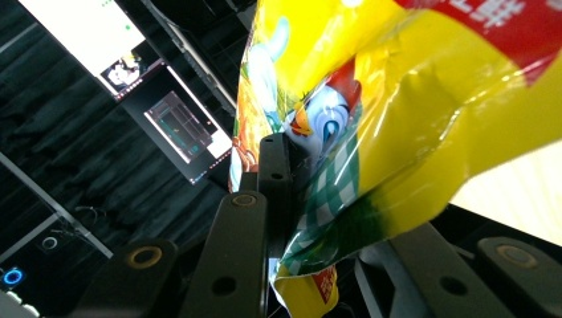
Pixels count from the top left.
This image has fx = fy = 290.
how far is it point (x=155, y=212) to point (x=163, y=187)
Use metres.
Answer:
roughly 0.24m
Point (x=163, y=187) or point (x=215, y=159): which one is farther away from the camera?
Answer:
point (x=163, y=187)
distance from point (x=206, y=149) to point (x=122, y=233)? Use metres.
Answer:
roughly 1.24m
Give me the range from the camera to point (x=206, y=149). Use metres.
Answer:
roughly 2.00m
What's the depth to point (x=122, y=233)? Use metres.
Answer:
roughly 2.50m
